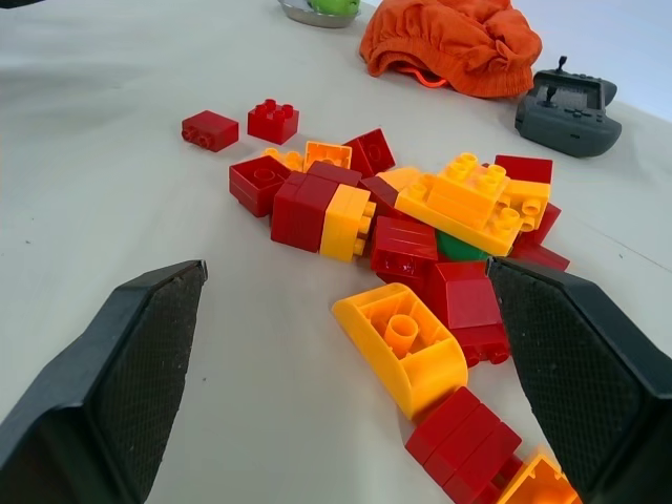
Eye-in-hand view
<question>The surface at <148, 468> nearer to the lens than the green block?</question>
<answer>Yes.</answer>
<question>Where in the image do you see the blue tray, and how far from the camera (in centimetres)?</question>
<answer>Not in the image.</answer>
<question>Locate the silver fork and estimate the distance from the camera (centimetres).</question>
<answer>No silver fork in view.</answer>
